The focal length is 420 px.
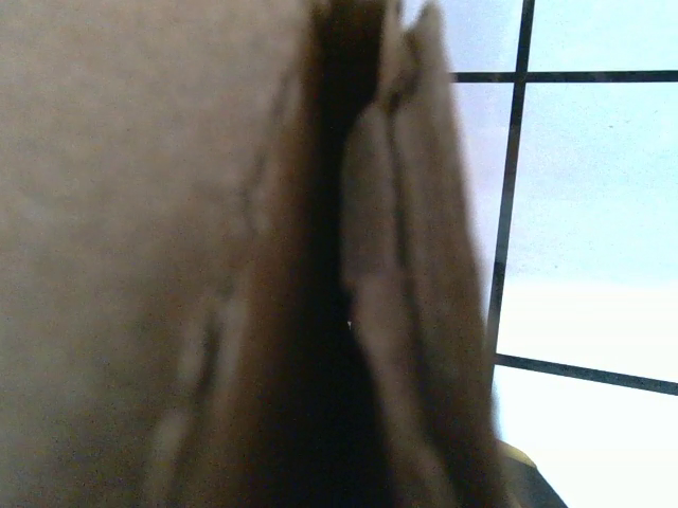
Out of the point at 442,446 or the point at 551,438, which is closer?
the point at 442,446

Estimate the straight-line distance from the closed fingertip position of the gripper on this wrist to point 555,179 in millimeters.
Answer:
107

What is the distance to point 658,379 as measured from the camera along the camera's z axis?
0.131 m

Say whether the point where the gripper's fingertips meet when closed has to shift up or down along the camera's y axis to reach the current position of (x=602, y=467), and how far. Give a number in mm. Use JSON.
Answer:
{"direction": "down", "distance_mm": 33}

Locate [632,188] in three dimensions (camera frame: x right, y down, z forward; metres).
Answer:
(0.097, -0.023, 0.136)

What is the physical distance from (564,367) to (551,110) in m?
0.088

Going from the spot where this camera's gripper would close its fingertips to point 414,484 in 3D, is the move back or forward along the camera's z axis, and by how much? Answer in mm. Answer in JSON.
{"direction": "back", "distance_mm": 36}

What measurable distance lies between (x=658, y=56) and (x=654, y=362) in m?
0.100

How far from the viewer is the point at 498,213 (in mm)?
147

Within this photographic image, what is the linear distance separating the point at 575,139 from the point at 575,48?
1.27 inches

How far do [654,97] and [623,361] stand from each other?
8.7cm

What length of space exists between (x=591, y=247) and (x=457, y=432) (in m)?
0.099

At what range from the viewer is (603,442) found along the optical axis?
134 mm

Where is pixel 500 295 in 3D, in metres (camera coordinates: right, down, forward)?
(0.056, 0.013, 0.145)

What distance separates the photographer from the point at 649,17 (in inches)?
5.43

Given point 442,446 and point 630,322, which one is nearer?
point 442,446

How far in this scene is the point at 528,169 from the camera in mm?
145

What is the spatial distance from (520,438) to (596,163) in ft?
0.316

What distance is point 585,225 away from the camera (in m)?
0.139

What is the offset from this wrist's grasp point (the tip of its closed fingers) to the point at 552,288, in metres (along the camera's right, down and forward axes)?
(0.070, -0.024, 0.048)

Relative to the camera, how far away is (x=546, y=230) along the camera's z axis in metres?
0.142

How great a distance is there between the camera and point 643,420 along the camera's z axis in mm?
131

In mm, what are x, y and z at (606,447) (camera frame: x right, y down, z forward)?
(86, 61, 133)

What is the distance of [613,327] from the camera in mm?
135
